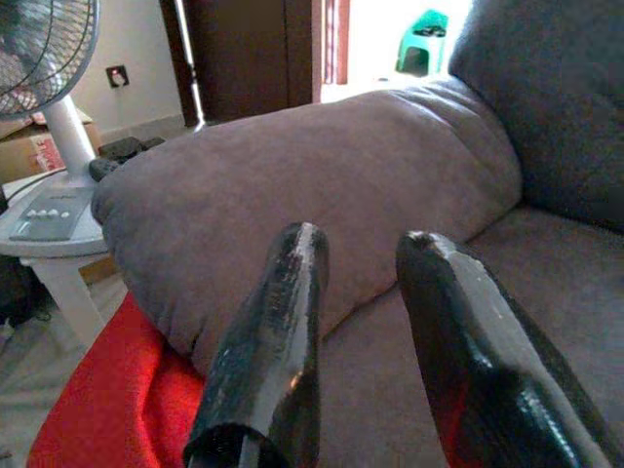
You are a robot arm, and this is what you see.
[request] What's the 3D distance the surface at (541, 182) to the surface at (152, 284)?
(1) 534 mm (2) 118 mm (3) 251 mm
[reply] 1
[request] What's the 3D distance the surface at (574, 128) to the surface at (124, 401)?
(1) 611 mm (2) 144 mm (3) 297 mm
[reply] 1
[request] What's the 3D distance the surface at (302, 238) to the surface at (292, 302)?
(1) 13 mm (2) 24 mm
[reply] 2
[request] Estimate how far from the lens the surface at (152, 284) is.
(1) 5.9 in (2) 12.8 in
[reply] 2
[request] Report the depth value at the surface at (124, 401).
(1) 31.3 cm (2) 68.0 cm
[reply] 1
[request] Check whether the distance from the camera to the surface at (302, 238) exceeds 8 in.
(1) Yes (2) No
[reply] 2
